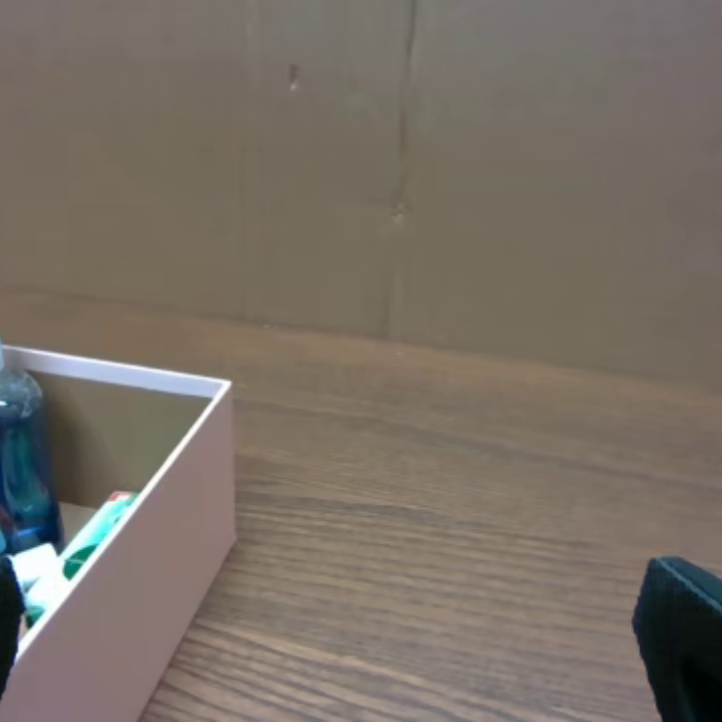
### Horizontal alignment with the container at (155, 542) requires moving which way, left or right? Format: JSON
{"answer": "left"}

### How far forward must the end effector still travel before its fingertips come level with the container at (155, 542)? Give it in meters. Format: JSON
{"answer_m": 0.133}

